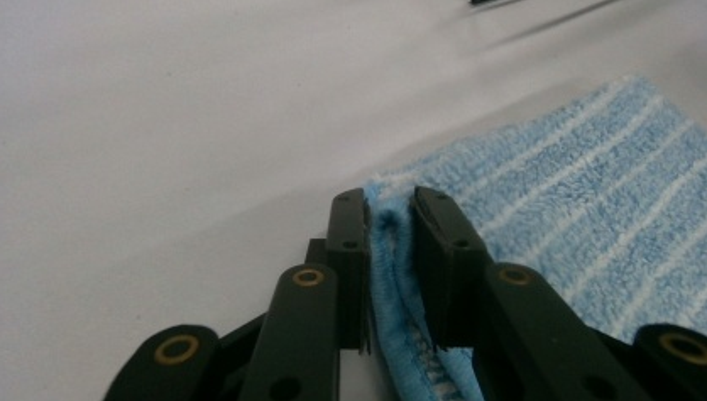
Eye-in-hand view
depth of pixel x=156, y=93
Approximately 0.118 m
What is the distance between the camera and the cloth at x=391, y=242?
Approximately 0.093 m
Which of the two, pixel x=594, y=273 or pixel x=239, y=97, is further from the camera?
Pixel x=239, y=97
